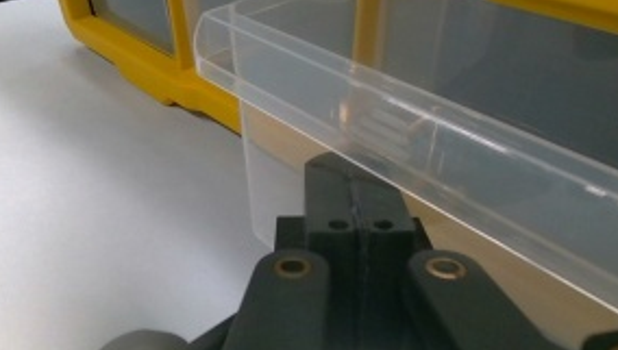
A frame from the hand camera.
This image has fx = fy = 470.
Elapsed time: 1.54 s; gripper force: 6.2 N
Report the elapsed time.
1.54 s
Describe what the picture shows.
A dark gripper with its jaws together is in front of a clear plastic container, with yellow-framed items behind it on a pale surface.
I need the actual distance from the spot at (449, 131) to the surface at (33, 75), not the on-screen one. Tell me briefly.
That's roughly 321 millimeters.
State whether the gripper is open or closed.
It is closed.
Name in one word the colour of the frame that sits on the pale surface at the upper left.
Yellow
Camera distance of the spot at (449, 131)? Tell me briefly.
Approximately 75 millimeters.
